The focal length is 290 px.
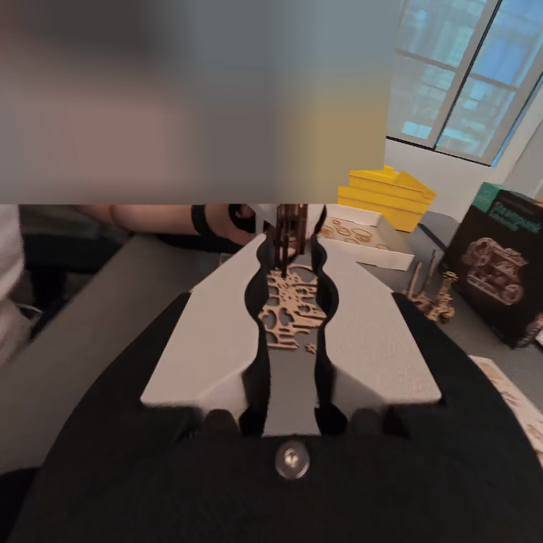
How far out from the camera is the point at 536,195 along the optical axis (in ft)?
8.57

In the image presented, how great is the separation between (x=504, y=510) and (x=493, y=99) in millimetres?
3696

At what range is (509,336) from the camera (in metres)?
0.36

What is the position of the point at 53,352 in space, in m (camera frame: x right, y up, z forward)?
(-0.177, -0.065, 0.258)

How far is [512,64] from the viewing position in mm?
2375

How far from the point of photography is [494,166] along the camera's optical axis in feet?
9.18

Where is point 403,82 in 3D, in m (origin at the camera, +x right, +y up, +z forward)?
(1.240, 1.761, 2.498)

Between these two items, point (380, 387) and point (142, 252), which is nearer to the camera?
point (380, 387)

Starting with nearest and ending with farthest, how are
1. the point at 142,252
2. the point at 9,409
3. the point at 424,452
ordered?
the point at 424,452 < the point at 9,409 < the point at 142,252

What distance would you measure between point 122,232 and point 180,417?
1.81m

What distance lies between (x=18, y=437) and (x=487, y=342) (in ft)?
1.57

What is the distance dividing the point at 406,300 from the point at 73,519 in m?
0.09

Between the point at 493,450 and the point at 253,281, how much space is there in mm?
74

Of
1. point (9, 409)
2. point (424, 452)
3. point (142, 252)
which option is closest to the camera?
point (424, 452)

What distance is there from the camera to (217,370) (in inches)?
2.84

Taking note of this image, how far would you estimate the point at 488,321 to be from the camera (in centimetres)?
39.5

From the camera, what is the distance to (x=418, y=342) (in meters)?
0.07

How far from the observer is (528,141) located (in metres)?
2.65

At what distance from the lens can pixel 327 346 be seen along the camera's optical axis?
7.5 cm

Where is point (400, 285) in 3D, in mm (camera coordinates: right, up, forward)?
(209, -23, 444)

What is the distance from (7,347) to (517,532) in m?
0.41

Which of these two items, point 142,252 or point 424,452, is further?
point 142,252

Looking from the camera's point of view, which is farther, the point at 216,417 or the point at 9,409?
the point at 9,409
